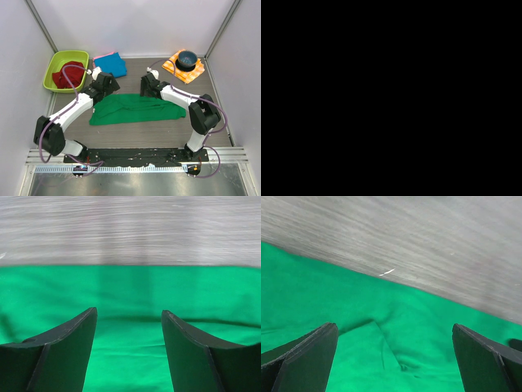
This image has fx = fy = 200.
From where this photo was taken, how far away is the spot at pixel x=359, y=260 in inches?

10.5in

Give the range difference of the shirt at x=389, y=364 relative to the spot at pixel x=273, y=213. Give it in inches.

1.9in

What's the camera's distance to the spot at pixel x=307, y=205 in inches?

9.6in

